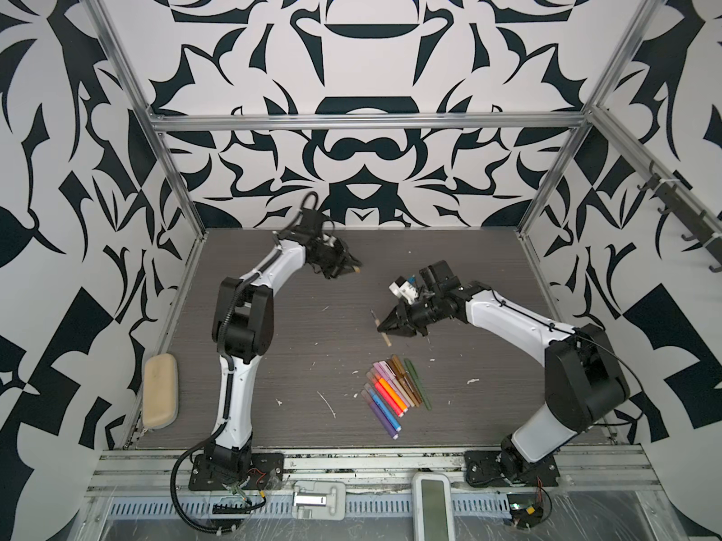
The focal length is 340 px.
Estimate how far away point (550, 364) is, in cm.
47.6
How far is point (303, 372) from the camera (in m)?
0.900
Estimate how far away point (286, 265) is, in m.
0.684
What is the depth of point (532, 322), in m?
0.535
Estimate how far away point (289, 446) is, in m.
0.790
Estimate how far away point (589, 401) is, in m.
0.462
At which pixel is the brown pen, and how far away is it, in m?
(389, 361), 0.909 m
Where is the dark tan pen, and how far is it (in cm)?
(397, 363), 90.5 cm
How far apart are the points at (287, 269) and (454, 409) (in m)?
0.537
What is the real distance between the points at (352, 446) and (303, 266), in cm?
43.0
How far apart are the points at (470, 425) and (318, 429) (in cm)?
36.7
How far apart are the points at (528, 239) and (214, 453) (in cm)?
119.8
